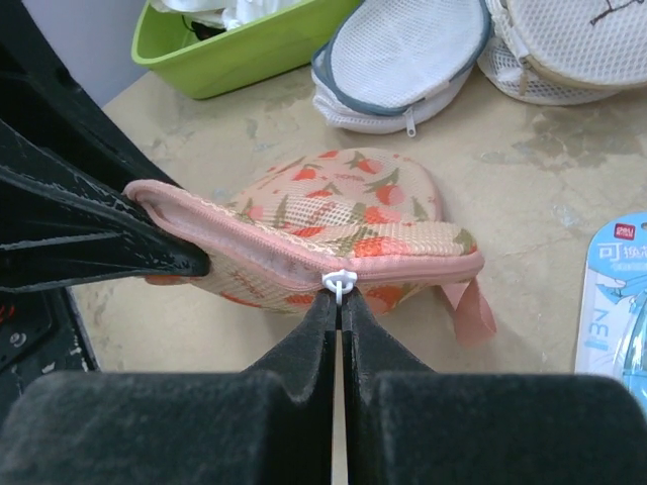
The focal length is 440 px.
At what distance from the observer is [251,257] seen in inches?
5.67

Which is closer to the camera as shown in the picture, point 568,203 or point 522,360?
point 522,360

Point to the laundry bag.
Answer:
[333, 218]

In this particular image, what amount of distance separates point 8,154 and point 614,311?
1.011 feet

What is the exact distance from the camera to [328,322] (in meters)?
0.108

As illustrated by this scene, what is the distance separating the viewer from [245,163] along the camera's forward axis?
1.544 feet

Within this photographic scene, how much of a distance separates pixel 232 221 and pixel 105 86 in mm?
662

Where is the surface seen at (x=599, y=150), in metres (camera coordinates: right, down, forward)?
(0.212, -0.071, 0.324)

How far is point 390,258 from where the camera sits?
139 millimetres

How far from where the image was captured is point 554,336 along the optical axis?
26.5cm

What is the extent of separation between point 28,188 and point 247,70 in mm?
423

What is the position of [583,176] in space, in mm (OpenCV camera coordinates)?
(195, -50, 317)

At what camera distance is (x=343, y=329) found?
0.106m

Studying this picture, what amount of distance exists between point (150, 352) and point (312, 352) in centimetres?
33.5

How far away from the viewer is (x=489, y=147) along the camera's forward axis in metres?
0.364

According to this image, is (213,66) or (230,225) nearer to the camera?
(230,225)

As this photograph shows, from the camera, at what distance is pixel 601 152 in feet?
1.058
